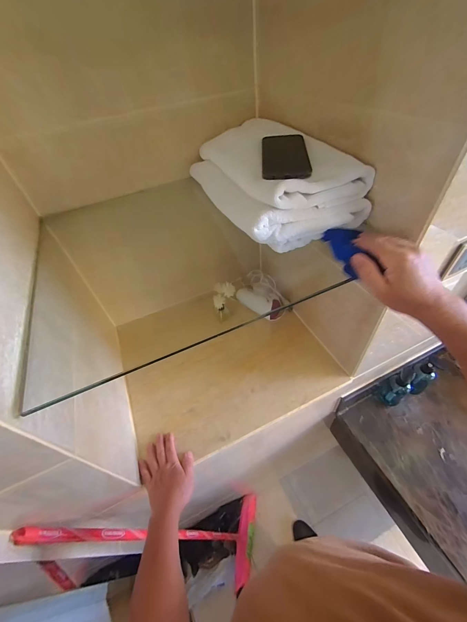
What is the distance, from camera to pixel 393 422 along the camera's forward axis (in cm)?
83.5

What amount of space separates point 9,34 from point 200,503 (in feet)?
4.754

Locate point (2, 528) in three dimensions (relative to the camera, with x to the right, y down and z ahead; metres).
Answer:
(-0.386, 0.364, 0.435)

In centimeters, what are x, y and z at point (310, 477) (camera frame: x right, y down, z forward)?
(40.3, 86.9, 135.3)

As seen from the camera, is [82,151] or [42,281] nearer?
[42,281]

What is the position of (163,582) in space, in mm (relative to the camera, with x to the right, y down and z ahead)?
(-100, 387, 370)

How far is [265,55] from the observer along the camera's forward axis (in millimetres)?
582

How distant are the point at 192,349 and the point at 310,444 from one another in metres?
1.001

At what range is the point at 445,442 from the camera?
0.787m

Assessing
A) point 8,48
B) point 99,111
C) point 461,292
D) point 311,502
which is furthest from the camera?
point 311,502

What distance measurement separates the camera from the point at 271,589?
324mm

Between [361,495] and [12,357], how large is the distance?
1.550 meters

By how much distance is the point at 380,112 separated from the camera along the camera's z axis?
38.4 cm

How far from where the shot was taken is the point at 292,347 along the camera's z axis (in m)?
0.796

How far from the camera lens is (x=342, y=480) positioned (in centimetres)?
131.3

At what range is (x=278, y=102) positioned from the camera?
1.951 ft

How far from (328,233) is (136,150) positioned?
1.642ft

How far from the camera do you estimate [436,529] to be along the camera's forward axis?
0.654m

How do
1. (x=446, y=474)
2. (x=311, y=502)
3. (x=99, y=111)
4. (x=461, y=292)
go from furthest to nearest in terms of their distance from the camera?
1. (x=311, y=502)
2. (x=446, y=474)
3. (x=461, y=292)
4. (x=99, y=111)

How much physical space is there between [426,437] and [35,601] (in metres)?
1.175

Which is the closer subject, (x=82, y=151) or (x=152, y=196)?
(x=82, y=151)

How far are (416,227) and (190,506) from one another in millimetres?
1211

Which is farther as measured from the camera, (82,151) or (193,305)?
(193,305)
